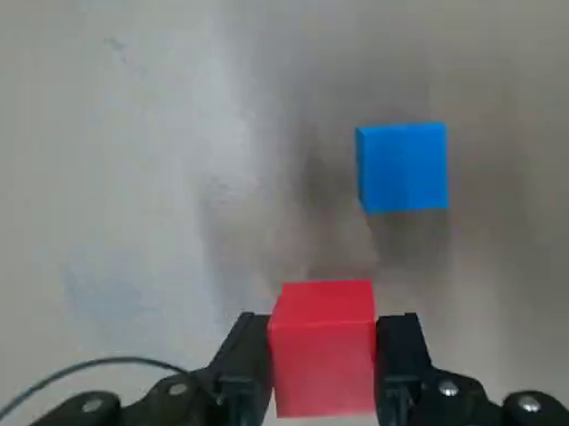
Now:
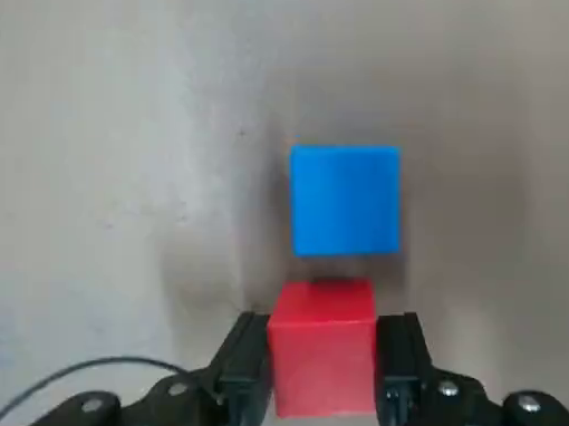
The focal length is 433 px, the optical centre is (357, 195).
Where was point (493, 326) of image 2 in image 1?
[522, 272]
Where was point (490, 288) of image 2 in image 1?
[518, 240]
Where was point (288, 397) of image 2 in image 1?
moved
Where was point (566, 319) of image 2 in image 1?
out of view
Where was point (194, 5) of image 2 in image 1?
[273, 19]
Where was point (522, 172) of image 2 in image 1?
[542, 143]
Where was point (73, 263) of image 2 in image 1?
[183, 230]
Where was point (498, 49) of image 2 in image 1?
[518, 42]
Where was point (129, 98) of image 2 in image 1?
[224, 96]
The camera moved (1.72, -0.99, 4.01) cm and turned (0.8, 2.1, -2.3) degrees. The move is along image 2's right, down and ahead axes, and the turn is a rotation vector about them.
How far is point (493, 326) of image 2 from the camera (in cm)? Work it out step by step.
Same point in image 1: (522, 272)
Lens distortion: small
With the camera's turn undone = (522, 272) rotated by (-0.8, -2.1, 2.3) degrees = (501, 283)
Parallax in y = 283 − 326 = -43 px
Pixels from centre = 283 − 195 = 88 px
Depth = (focal length × move down − pixels from centre × move ahead) ÷ parallax = (433 × (-0.99) − 88 × 4.01) ÷ (-43) = (-428.67 − 352.88) ÷ (-43) = -781.55 ÷ (-43) = 18.2 cm
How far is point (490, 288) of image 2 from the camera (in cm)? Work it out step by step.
Same point in image 1: (518, 240)
Lens distortion: small
With the camera's turn undone = (518, 240) rotated by (-0.8, -2.1, 2.3) degrees = (498, 252)
Parallax in y = 252 − 288 = -36 px
Pixels from centre = 252 − 195 = 57 px
Depth = (focal length × move down − pixels from centre × move ahead) ÷ parallax = (433 × (-0.99) − 57 × 4.01) ÷ (-36) = (-428.67 − 228.57) ÷ (-36) = -657.24 ÷ (-36) = 18.3 cm
